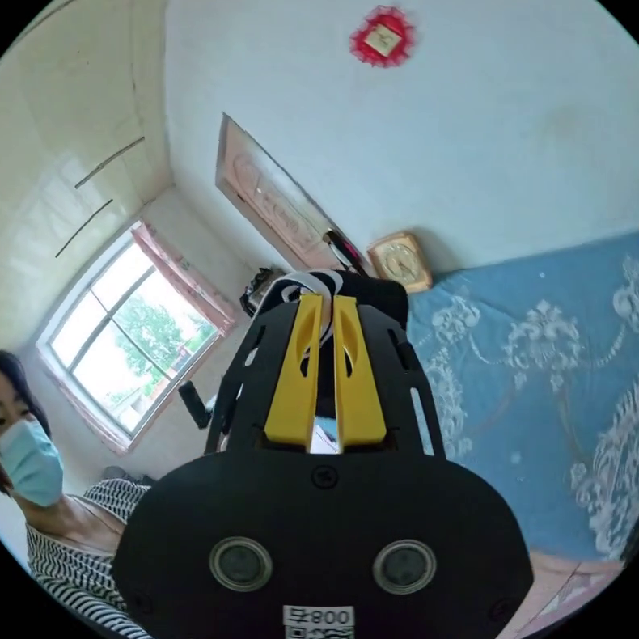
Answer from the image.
point 264,261 observed depth - 269 cm
point 512,421/point 292,116 closer to camera - point 512,421
point 391,480 range from camera - 5 cm
point 174,329 camera depth - 310 cm
lens-to-point 269,172 distance - 137 cm
point 480,416 range from camera - 46 cm
